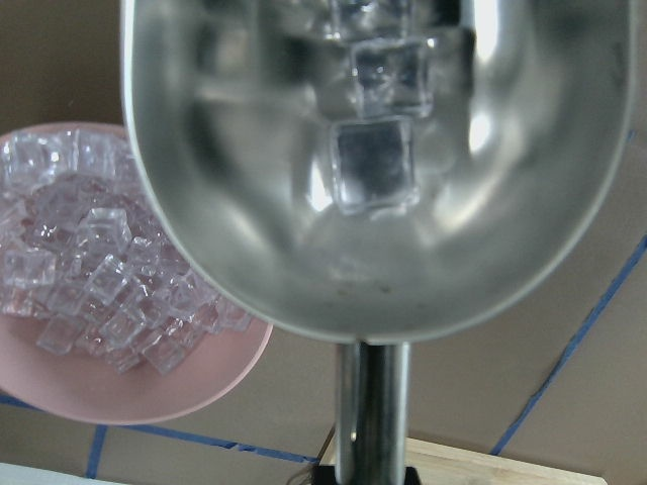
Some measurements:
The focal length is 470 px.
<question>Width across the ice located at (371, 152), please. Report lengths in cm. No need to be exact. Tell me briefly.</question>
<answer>roughly 2 centimeters</answer>
